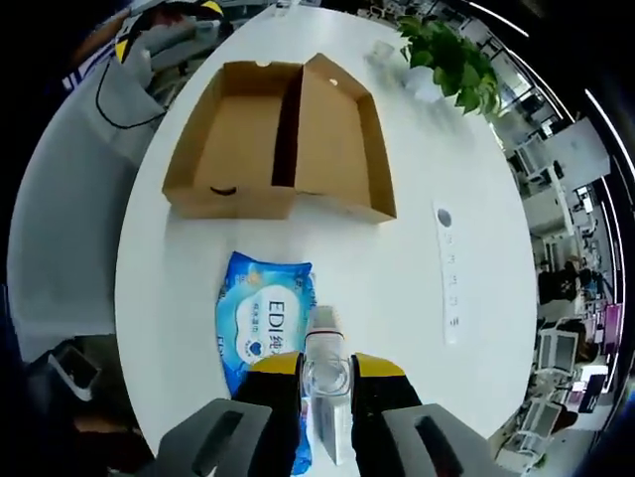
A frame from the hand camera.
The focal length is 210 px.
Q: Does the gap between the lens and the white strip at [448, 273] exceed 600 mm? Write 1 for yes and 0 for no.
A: 0
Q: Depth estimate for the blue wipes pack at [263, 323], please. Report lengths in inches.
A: 8.8 in
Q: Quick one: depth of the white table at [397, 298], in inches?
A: 12.5 in
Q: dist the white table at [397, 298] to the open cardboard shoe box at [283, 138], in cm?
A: 32.5 cm
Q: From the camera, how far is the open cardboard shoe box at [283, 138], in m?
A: 0.310 m
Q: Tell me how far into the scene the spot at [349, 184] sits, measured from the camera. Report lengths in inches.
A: 11.5 in
